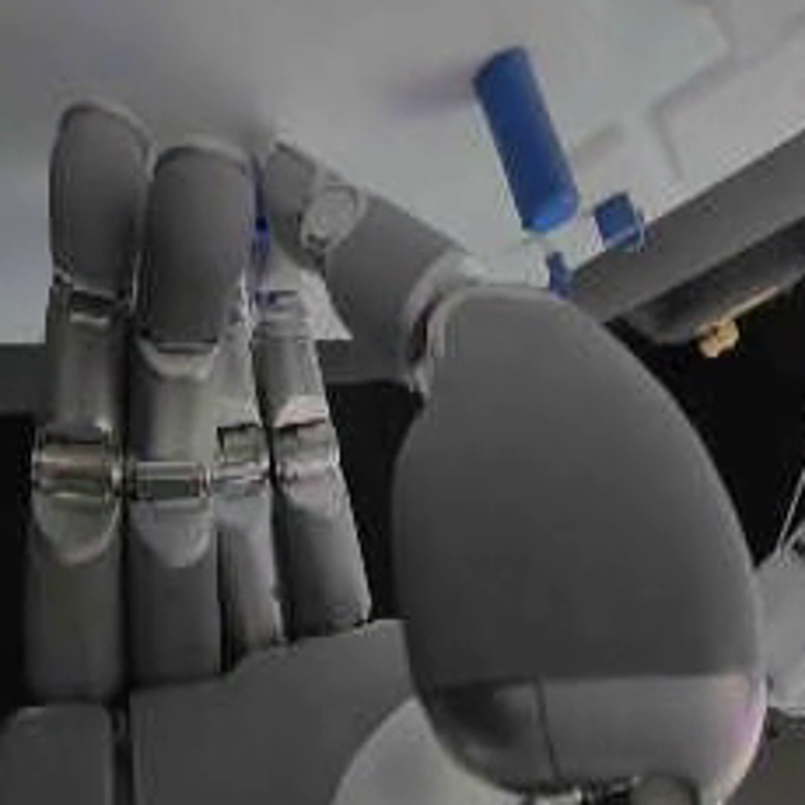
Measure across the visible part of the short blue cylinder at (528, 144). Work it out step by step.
Actual size ≈ 4.3 cm
Opposite edges: (497, 53), (556, 225)
Size in pixels = √((556 - 497)² + (225 - 53)²) = 182 px
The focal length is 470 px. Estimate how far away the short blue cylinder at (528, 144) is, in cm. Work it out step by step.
Distance = focal length · actual size / size in pixels = 470 · 4.3 / 182 = 11.1 cm
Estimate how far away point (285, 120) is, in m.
0.13
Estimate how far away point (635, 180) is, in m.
0.23
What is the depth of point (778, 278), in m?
1.02
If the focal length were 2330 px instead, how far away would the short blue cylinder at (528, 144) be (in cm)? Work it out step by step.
Distance = focal length · actual size / size in pixels = 2330 · 4.3 / 182 = 55.0 cm
